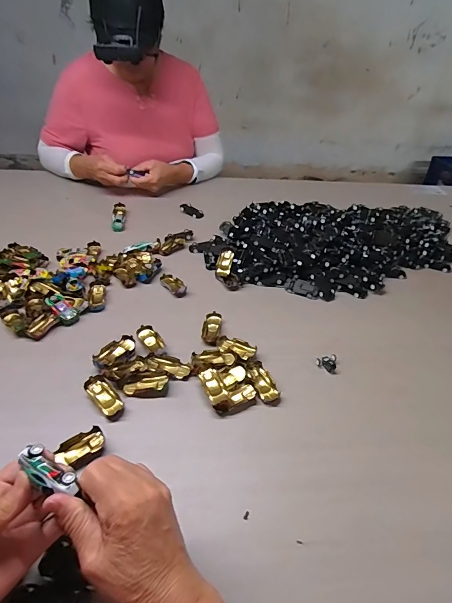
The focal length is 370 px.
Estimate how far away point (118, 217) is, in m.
0.871
